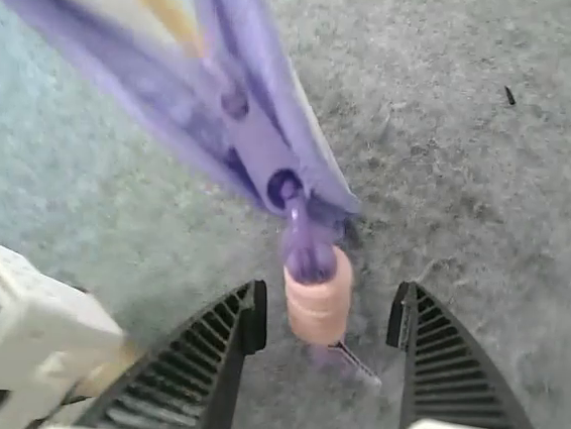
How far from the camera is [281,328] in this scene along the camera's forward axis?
0.246m

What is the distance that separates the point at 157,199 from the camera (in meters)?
0.295

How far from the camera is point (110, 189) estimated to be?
0.306m

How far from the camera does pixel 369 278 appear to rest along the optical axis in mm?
247

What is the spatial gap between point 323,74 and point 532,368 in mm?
212

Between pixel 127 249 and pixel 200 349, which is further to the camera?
pixel 127 249

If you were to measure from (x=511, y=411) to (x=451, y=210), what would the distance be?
0.592 feet

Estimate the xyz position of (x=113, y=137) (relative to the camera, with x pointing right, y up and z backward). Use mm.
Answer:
(-120, 54, -323)

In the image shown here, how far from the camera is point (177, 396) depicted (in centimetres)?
9.0

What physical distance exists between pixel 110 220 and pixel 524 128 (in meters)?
0.257

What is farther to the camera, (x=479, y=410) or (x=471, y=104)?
(x=471, y=104)

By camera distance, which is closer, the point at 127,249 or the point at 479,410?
the point at 479,410

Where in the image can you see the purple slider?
(276, 184)

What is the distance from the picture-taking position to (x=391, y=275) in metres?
0.245

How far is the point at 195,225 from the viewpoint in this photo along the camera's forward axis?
283 millimetres

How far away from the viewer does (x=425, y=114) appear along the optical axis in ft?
0.924

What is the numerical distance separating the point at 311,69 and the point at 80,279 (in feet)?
0.659

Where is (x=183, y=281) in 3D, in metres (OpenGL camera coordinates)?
(-0.060, -0.039, -0.269)
